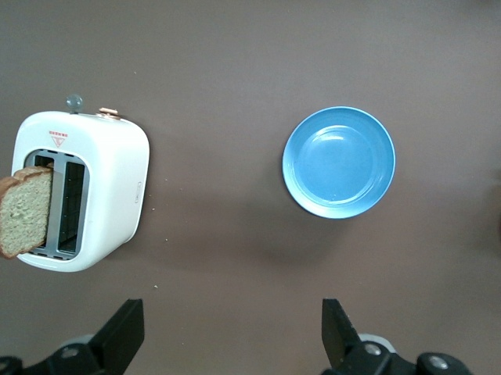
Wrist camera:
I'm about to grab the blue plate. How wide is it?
Roughly 19.6 centimeters.
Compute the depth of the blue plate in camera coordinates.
Roughly 55.0 centimeters.
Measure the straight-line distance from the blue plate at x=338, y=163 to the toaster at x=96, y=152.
Roughly 39.2 centimeters.
